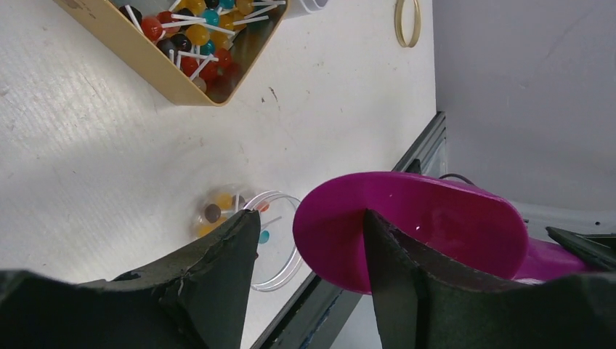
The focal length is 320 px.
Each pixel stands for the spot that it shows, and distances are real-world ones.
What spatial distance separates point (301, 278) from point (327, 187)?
295 millimetres

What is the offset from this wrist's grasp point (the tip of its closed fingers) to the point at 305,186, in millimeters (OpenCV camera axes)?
(-7, -8, 229)

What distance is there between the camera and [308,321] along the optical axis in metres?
0.430

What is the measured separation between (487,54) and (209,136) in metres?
0.634

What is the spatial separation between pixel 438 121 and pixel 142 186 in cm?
68.4

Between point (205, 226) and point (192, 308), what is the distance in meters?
0.206

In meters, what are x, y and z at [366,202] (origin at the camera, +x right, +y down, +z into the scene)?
(0.023, 0.010, 0.134)

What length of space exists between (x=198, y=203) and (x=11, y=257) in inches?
4.65

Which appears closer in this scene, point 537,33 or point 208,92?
point 208,92

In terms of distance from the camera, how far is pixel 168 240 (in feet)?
0.814

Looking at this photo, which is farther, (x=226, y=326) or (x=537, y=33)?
(x=537, y=33)

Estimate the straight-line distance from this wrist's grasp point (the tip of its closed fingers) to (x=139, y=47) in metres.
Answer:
0.137

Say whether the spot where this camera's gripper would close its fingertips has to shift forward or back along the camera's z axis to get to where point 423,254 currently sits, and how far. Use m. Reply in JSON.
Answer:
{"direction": "back", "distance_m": 0.059}

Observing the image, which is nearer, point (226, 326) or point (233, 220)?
point (226, 326)

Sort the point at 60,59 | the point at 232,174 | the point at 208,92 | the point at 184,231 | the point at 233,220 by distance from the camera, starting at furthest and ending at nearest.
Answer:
1. the point at 232,174
2. the point at 184,231
3. the point at 208,92
4. the point at 60,59
5. the point at 233,220

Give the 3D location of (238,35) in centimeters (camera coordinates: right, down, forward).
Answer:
(-6.1, -11.6, 25.7)

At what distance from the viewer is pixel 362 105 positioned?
457 millimetres

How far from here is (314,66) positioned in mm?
360

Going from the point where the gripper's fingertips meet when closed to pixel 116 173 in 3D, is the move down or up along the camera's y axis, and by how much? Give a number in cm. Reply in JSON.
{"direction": "up", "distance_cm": 2.1}

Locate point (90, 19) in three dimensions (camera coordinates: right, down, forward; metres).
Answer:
(-0.124, -0.088, 0.173)

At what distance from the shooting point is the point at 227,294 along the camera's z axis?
98 mm

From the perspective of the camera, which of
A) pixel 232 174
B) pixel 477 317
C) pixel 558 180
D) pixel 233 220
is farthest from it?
pixel 558 180

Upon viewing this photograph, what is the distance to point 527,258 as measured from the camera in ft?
0.571

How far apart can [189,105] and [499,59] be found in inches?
25.65

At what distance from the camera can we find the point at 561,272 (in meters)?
0.175

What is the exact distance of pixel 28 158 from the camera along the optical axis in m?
0.174

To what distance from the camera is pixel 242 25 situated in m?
0.255
